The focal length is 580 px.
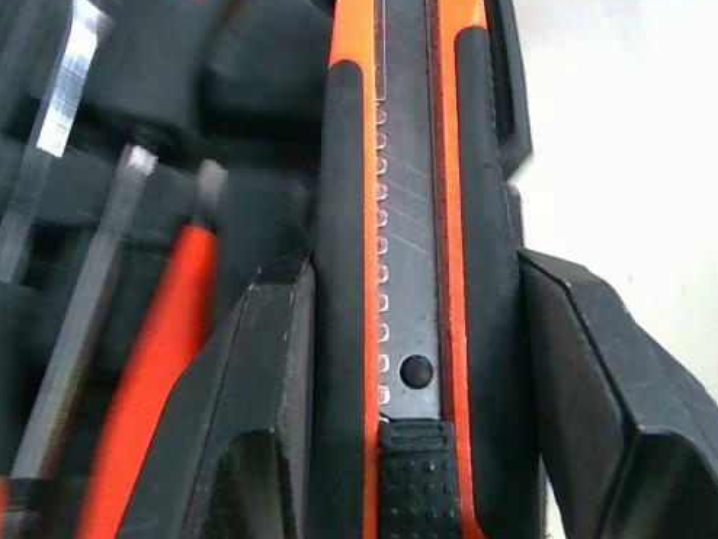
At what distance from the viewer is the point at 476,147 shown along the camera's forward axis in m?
0.094

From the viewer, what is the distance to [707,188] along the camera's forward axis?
15.1 centimetres

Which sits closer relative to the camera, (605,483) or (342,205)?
(605,483)

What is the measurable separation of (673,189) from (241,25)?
5.04 inches

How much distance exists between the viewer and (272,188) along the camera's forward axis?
0.138m

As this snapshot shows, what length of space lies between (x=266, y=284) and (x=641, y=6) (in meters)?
0.165

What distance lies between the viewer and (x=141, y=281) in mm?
133

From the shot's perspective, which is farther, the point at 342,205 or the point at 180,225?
the point at 180,225

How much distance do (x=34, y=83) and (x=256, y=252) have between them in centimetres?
8.1

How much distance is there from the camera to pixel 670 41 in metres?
0.171

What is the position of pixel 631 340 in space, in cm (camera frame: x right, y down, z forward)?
(3.1, 0.8, 6.5)

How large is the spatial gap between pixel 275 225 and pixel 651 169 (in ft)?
0.334

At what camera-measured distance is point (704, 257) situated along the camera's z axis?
14.3 cm

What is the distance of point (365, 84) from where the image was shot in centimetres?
10.1

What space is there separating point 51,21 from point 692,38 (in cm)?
19.2

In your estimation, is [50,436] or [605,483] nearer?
[605,483]

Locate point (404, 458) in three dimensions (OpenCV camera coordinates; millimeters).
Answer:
(6, 25, 79)

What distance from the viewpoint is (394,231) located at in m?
0.094

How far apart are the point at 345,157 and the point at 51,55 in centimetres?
10.9

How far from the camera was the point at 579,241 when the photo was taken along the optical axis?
14.2 cm

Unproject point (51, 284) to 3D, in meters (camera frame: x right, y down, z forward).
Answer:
(-0.071, 0.003, 0.133)

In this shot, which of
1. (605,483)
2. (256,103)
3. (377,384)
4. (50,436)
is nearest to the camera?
(605,483)

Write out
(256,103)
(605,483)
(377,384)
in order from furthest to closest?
(256,103) → (377,384) → (605,483)
